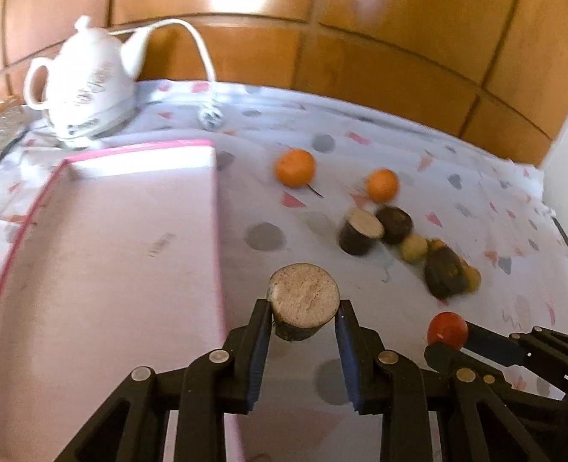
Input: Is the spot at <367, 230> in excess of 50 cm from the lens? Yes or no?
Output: no
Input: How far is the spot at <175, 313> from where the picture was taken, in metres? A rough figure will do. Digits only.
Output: 0.15
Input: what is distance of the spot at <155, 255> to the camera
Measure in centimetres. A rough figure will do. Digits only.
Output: 18
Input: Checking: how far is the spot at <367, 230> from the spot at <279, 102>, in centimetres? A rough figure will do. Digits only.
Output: 31
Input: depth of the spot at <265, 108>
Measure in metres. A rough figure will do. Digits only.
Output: 0.40
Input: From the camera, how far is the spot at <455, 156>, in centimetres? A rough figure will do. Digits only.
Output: 42
